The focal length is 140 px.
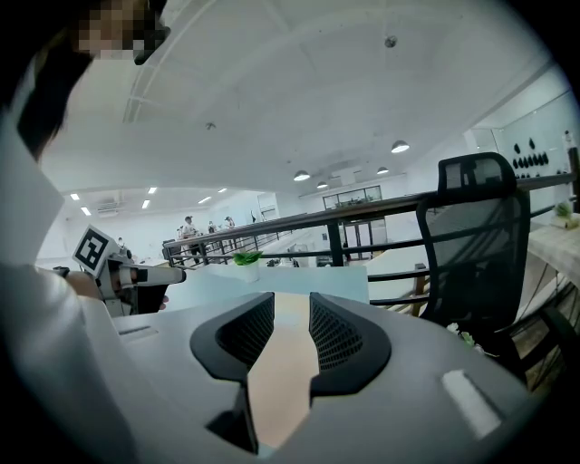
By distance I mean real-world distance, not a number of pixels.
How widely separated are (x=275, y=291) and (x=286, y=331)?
27.8 cm

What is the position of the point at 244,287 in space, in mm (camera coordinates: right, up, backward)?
(-211, -274, -575)

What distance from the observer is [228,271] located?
2.754ft

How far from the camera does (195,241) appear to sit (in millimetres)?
1333

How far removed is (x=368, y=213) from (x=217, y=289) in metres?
0.82

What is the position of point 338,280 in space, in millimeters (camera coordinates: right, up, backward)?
(183, -204, -490)

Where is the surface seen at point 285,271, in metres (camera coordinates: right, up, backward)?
(-0.025, -0.227, -0.685)

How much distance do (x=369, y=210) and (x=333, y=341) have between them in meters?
0.65

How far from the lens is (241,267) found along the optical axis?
1.954 ft

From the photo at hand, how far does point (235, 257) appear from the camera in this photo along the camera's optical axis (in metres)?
0.62

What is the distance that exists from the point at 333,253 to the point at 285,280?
0.32 metres

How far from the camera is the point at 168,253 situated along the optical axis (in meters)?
1.96

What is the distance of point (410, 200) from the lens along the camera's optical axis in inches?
19.71

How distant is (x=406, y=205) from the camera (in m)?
0.51

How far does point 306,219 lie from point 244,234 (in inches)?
19.37

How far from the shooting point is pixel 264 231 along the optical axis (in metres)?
0.89

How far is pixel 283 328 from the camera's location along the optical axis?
0.24 metres
